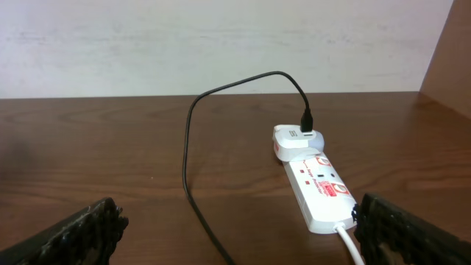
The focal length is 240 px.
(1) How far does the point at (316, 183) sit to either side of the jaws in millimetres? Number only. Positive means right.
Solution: 105
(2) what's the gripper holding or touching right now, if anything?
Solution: it doesn't look like it's holding anything, the fingers are wide open.
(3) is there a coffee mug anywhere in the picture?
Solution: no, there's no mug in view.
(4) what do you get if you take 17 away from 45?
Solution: you get 28.
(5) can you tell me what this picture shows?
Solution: a white power strip with red markings lies on a dark wooden surface with a black cable plugged into one end, a pale wall behind it, and dark gripper fingers at the bottom corners.
